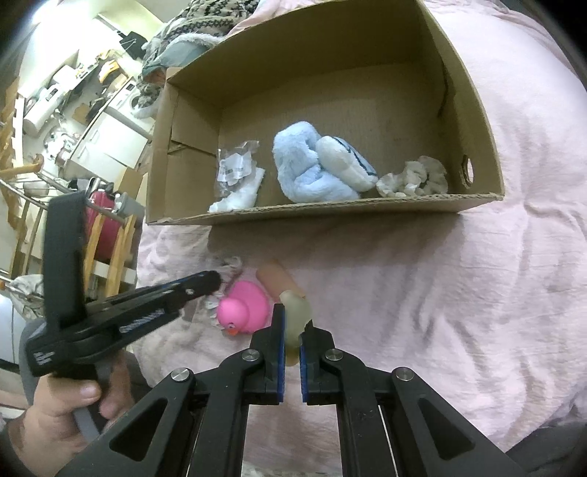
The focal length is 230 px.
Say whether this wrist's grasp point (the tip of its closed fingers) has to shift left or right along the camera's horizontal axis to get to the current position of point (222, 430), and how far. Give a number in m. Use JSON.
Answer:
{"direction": "left", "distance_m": 0.019}

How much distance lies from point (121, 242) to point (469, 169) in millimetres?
1677

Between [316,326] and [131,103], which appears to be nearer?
[316,326]

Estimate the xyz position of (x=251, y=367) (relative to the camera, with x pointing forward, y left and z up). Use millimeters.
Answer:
(73, 14, -40)

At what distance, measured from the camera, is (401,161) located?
0.585 feet

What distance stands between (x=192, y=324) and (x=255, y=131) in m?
0.243

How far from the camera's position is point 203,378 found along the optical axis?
0.219ft

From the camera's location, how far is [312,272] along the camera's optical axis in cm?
19.2

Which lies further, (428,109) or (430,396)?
(428,109)

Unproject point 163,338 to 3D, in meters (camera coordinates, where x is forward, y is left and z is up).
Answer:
(0.248, 0.168, -0.110)

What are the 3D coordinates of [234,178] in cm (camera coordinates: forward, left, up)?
(24.4, 6.5, 8.7)

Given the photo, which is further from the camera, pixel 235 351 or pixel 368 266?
pixel 235 351

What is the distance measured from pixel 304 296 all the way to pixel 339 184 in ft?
0.310

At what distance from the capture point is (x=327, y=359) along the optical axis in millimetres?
76

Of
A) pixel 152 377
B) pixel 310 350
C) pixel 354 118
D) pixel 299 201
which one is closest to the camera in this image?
pixel 310 350

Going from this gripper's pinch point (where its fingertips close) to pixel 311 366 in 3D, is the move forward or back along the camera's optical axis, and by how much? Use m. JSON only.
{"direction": "back", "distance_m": 0.054}

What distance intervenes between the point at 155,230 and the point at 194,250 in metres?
0.191

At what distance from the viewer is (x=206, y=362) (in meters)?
0.206

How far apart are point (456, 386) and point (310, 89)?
1.024 ft

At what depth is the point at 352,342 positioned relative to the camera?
0.157 m

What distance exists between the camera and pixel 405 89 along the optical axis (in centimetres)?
16.6

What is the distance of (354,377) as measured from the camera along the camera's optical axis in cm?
6.5

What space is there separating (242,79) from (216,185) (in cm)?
14.4

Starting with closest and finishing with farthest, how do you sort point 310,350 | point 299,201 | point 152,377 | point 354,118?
point 310,350 → point 299,201 → point 354,118 → point 152,377

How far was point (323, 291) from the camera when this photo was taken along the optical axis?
182mm

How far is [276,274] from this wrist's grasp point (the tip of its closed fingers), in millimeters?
76

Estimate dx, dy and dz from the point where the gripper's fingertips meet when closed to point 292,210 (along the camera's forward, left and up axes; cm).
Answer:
(1.3, 0.0, 6.4)
